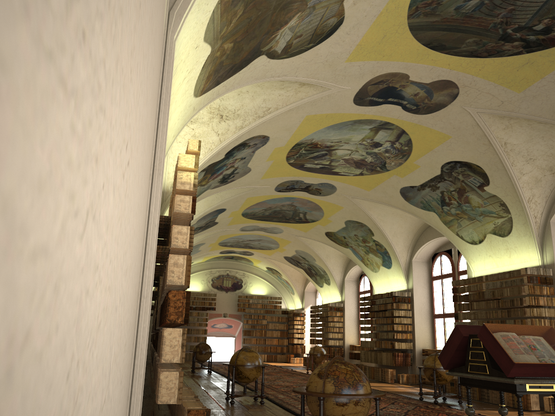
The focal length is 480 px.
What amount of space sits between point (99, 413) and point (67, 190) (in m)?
0.90

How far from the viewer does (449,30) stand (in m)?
9.29

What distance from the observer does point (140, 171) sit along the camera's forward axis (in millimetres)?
2211

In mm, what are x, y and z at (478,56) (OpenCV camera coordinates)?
(4188, -3146, 10088)

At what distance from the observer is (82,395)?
84 centimetres

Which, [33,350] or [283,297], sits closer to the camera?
[33,350]

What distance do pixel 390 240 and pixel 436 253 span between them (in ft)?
7.14

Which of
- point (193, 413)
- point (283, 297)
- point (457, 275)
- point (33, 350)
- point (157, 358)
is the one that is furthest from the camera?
point (283, 297)

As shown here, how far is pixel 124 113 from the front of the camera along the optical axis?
3.75ft

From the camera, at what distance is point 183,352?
23.1ft

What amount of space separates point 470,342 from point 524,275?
24.3 feet

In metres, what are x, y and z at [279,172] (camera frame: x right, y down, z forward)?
(0.09, -1.23, 17.00)

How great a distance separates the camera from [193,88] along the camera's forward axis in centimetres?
659

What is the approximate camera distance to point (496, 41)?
9.57 meters

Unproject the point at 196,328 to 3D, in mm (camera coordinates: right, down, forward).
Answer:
(-6028, 8975, 35582)

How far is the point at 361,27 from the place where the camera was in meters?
8.77

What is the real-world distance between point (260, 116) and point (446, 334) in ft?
44.5

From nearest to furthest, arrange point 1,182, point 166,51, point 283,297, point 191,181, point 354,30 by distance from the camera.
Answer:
point 1,182, point 166,51, point 191,181, point 354,30, point 283,297

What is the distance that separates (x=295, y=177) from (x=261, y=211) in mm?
5201

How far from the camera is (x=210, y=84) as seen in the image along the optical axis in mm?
7301

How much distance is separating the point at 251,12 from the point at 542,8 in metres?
5.61

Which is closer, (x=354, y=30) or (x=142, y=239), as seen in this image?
(x=142, y=239)

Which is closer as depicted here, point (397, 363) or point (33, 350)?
point (33, 350)
